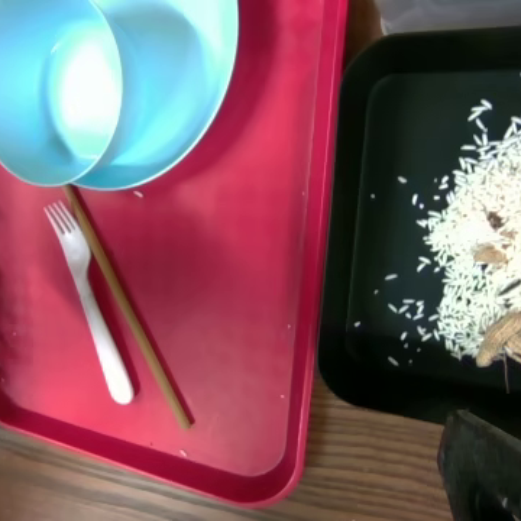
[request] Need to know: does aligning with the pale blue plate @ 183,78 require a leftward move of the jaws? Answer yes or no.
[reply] Yes
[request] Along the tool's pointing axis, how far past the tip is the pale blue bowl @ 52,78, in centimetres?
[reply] About 28.4 centimetres, forward only.
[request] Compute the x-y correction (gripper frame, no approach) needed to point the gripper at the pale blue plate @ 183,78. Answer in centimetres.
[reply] Move 2.1 centimetres to the left and 5.2 centimetres up.
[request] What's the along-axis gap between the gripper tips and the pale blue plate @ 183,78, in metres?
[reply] I'd say 0.243 metres.
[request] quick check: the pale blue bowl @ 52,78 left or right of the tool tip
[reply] Hmm, left.
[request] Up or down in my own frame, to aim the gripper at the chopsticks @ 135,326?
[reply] To aim directly at the chopsticks @ 135,326, the end effector must shift, in its own frame, down.
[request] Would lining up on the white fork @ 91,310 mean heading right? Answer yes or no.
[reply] No
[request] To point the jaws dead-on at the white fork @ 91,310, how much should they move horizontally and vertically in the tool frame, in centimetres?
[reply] The sideways and vertical offset from the gripper's axis to the white fork @ 91,310 is 9.3 centimetres to the left and 10.9 centimetres down.
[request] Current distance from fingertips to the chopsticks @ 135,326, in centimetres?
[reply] About 25.6 centimetres straight-line.
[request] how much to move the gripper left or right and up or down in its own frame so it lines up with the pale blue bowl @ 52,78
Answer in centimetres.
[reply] The sideways and vertical offset from the gripper's axis to the pale blue bowl @ 52,78 is 11.7 centimetres to the left and 5.0 centimetres up.
